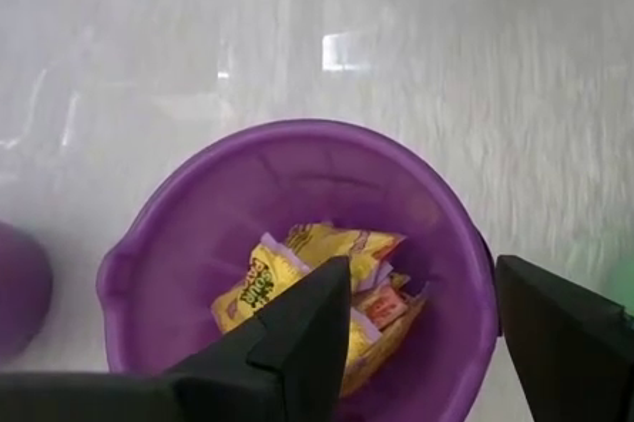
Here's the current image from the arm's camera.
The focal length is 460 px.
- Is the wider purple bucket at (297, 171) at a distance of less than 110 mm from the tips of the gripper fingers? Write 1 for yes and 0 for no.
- 0
